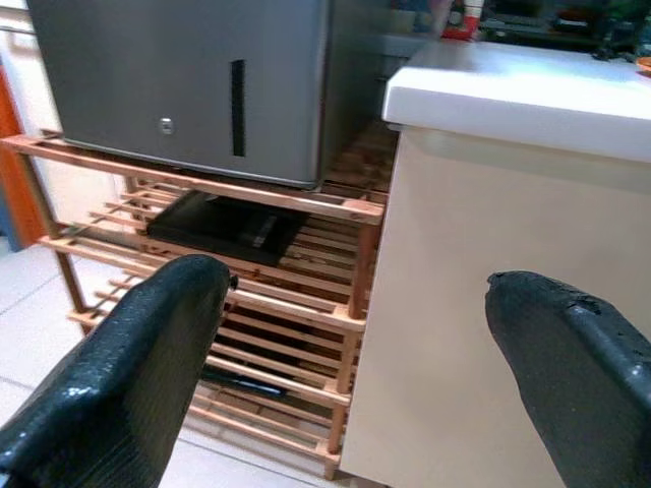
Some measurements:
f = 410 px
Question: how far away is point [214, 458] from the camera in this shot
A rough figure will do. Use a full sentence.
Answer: Measured from the camera, point [214, 458] is 33 inches away.

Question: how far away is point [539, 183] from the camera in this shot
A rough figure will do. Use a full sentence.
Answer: Measured from the camera, point [539, 183] is 15 inches away.

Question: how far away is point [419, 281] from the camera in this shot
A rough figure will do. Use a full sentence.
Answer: Measured from the camera, point [419, 281] is 19 inches away.

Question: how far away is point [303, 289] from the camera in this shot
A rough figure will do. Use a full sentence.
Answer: Measured from the camera, point [303, 289] is 27 inches away.

